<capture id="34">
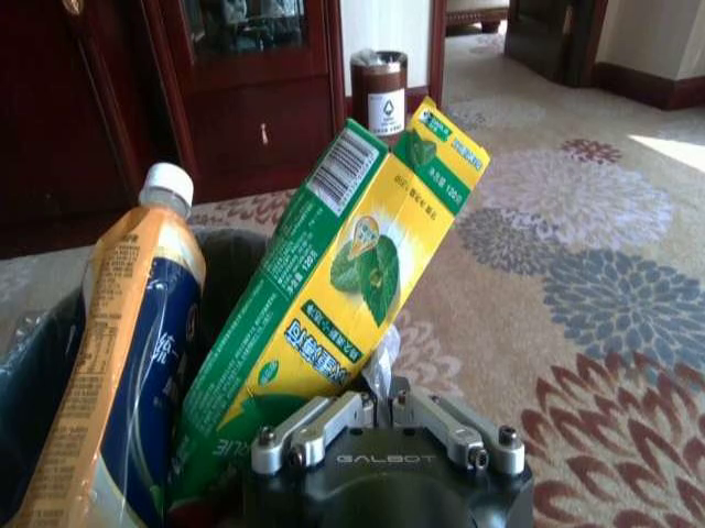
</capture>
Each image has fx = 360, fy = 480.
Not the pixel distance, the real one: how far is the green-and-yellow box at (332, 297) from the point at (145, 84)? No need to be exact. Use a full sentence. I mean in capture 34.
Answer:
The segment joining the green-and-yellow box at (332, 297) and the point at (145, 84) has a length of 1.17m.
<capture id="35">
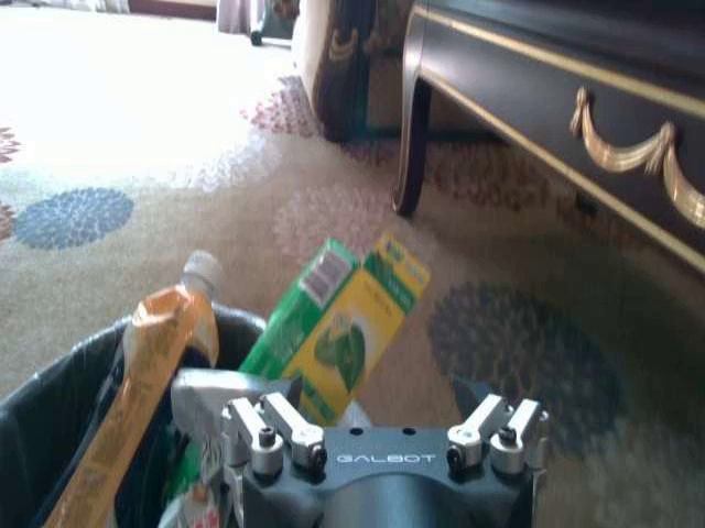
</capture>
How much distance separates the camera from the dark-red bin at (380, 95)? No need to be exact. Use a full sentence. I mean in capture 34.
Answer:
The scene depth at the dark-red bin at (380, 95) is 1.29m.
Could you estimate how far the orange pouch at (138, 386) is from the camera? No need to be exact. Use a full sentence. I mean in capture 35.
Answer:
The orange pouch at (138, 386) lies at roughly 0.22m from the camera.
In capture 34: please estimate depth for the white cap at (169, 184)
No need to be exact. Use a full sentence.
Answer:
From the lens, the white cap at (169, 184) is about 0.22m away.
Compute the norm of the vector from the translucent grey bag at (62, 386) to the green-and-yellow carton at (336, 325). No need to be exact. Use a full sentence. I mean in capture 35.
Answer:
The distance separating the translucent grey bag at (62, 386) and the green-and-yellow carton at (336, 325) is roughly 0.19m.
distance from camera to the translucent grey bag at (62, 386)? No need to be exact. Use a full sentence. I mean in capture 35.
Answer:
The translucent grey bag at (62, 386) sits 0.24m from the camera.
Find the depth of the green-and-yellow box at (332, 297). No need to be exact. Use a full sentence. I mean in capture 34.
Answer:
The distance from the camera to the green-and-yellow box at (332, 297) is 0.17m.
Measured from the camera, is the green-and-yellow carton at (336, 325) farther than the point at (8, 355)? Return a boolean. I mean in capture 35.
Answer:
False
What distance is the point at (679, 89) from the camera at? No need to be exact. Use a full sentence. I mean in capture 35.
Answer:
The distance between the camera and the point at (679, 89) comes out to 0.36m.
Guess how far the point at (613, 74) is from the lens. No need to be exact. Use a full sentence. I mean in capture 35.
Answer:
Measured from the camera, the point at (613, 74) is 0.42m away.
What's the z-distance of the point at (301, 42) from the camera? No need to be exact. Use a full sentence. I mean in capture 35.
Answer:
The point at (301, 42) lies at roughly 1.69m from the camera.
